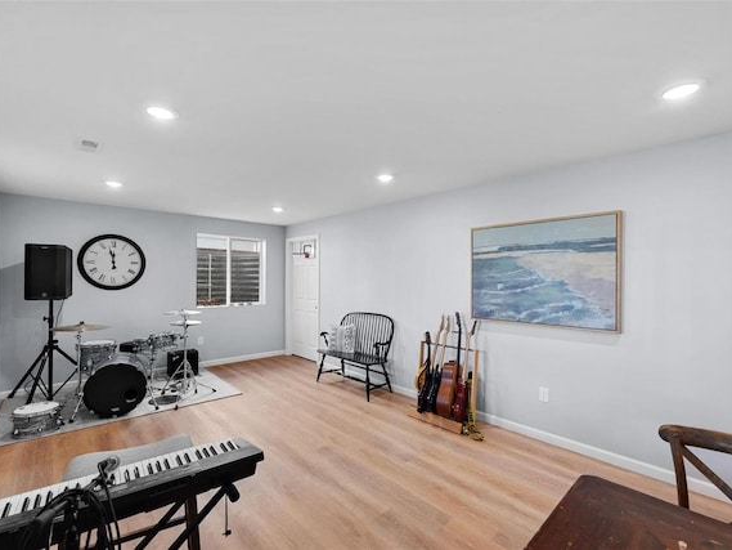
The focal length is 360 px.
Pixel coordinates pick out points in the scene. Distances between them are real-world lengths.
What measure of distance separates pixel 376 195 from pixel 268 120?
2.04 m

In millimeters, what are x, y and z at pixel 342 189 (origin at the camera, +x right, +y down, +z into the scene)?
(-249, -897, 3850)

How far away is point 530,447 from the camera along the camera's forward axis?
3036 millimetres

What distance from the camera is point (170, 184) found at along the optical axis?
12.1ft

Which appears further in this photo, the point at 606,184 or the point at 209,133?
the point at 606,184

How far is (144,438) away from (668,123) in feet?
14.9

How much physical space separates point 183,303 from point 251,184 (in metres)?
2.74

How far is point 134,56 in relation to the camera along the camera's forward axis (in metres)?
1.54

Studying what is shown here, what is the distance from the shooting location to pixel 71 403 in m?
3.96

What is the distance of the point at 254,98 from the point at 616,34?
1637mm

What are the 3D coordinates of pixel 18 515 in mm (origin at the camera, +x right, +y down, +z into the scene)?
(-992, 687, 1034)

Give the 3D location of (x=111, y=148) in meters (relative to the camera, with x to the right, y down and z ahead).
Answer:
(-1.86, -0.92, 2.64)

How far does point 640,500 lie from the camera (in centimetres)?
115

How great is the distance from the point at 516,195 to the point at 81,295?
17.2 feet

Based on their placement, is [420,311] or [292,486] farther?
[420,311]

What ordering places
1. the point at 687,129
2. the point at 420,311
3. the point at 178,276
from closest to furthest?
the point at 687,129 < the point at 420,311 < the point at 178,276

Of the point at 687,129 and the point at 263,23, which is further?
the point at 687,129

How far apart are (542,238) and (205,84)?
8.99 ft

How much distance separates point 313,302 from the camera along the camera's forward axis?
6010mm

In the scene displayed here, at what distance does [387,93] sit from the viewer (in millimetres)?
1862

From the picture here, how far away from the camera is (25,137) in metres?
2.42

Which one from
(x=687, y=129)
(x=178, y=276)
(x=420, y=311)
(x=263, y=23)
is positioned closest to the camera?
(x=263, y=23)

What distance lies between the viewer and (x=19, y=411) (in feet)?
10.5
